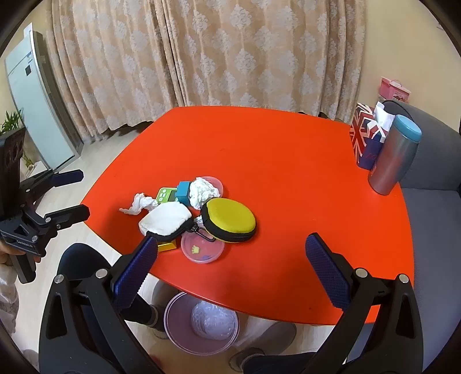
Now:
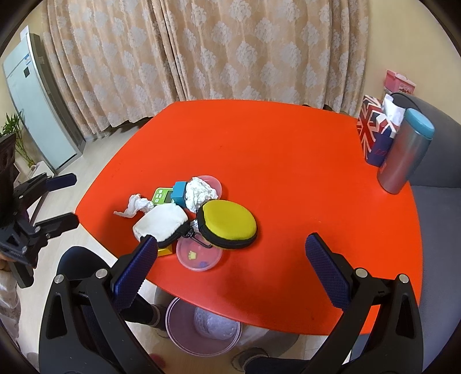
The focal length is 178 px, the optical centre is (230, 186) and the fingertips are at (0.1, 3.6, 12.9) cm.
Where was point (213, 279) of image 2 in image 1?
[216, 271]
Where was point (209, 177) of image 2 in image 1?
[211, 178]
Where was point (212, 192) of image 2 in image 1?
[215, 191]
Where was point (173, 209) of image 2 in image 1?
[177, 207]
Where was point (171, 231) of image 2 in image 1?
[176, 226]
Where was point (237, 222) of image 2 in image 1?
[239, 217]
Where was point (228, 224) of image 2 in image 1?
[230, 219]
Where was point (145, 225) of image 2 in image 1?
[150, 221]
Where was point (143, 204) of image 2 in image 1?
[147, 202]
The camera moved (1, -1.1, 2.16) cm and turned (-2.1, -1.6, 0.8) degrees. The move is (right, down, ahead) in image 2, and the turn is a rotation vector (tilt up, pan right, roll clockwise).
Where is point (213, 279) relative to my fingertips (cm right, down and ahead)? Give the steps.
In image 1: (216, 271)
Lens distortion: too large to triangulate
Depth by eye ~ 20.7 cm
Right of the camera ~ -2.2 cm
Down from the camera ~ 12.0 cm
From the fingertips = (right, down, depth) - fingertips = (-2.2, 12.0, 20.7) - (0.1, 3.6, 12.9) = (-2.3, 8.4, 7.8) cm
Is that point where the fingertips would close? no
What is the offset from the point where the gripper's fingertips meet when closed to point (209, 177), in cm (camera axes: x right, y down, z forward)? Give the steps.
In image 1: (211, 178)
Lens distortion: small
With the camera's turn undone = (211, 178) rotated by (2.1, 1.6, -0.8) degrees = (216, 172)
Disparity in x = 216 - 209 = 7 px, too small to triangulate
Depth by eye ~ 28.7 cm
Right of the camera = (x - centre x) * depth / focal length = (209 - 230) * 28.7 / 178 = -3.4 cm
Down from the camera = (y - centre y) * depth / focal length = (177 - 186) * 28.7 / 178 = -1.5 cm
From the fingertips = (right, down, depth) - fingertips = (-3.4, -1.5, 28.7) - (0.1, 3.6, 12.9) = (-3.5, -5.1, 15.8) cm
Is that point where the fingertips would close? no
